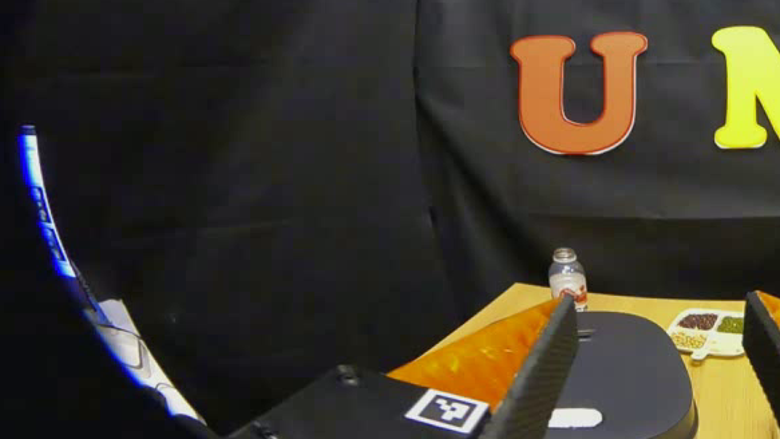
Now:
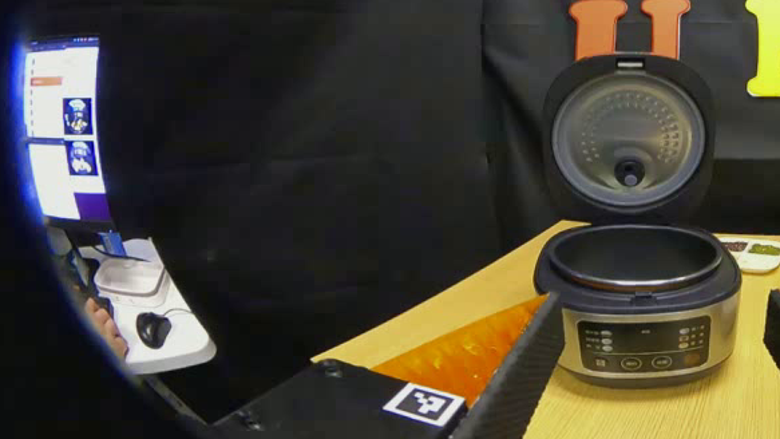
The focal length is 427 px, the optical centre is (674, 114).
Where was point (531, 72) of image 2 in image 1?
[472, 122]
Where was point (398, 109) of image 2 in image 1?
[329, 170]
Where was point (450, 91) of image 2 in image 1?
[385, 146]
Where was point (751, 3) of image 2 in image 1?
[718, 38]
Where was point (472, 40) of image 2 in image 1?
[407, 86]
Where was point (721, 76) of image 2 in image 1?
[685, 126]
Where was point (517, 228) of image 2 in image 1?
[472, 292]
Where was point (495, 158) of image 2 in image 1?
[441, 214]
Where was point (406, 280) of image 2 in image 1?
[361, 347]
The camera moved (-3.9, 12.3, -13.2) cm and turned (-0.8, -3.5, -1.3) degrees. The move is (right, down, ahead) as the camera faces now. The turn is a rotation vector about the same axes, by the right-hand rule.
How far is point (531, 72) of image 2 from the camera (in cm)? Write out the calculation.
Same point in image 1: (472, 122)
Lens distortion: too large to triangulate
Estimated depth ≈ 109.9 cm
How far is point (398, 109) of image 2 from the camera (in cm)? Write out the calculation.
Same point in image 1: (329, 170)
Lens distortion: too large to triangulate
Estimated depth ≈ 85.2 cm
